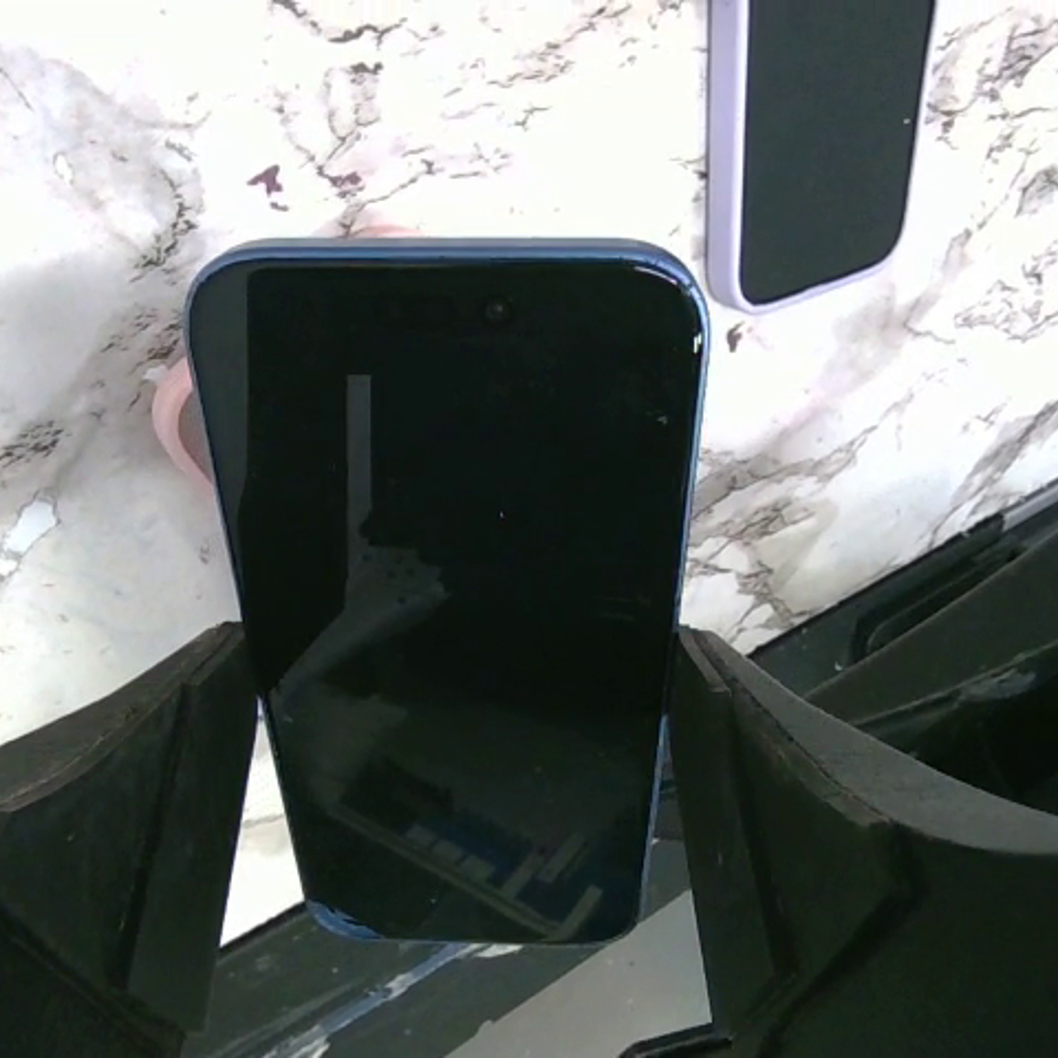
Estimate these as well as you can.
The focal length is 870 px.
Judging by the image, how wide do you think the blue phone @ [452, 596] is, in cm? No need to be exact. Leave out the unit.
7
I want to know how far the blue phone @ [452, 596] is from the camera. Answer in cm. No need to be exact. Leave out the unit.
14
